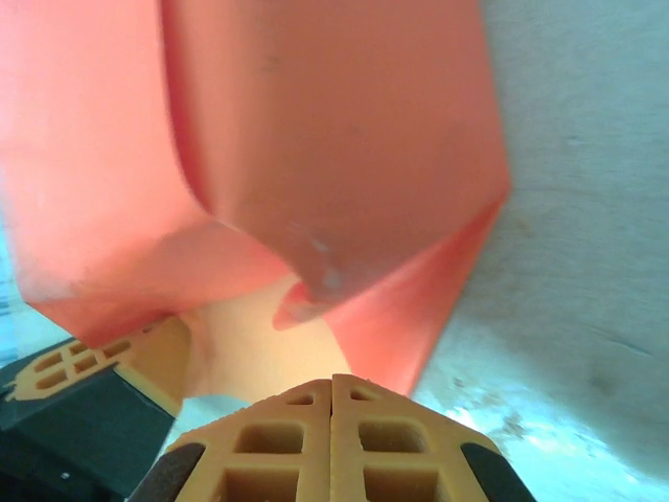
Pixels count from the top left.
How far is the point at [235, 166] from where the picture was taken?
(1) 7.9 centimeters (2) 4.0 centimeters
1
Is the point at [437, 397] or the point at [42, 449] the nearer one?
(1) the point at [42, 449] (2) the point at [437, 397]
2
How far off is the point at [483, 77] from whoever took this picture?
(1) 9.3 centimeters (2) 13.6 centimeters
1
